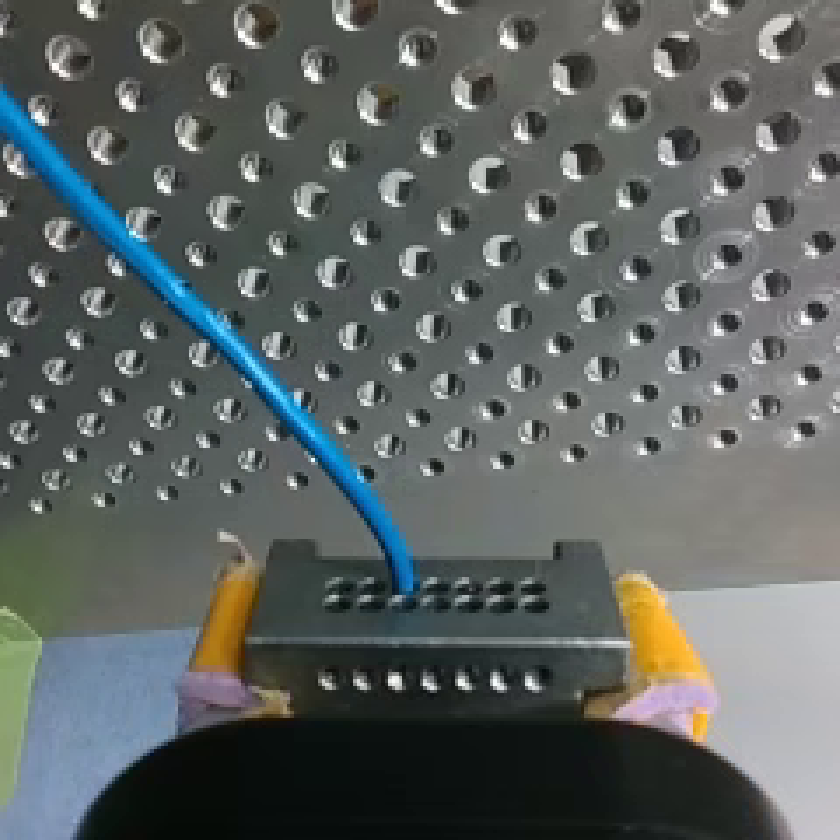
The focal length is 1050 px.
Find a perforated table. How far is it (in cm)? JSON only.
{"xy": [799, 264], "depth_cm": 24.3}
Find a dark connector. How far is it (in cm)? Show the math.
Location: (432, 649)
Opposite edges: (246, 626), (628, 631)
Size in pixels = sqrt((628 - 246)^2 + (631 - 626)^2) = 382 px
Actual size ≈ 3.9 cm
Depth = focal length * actual size / size in pixels = 1050 * 3.9 / 382 = 10.7 cm
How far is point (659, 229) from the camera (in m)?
0.24
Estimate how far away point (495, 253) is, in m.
0.25
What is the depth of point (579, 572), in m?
0.12
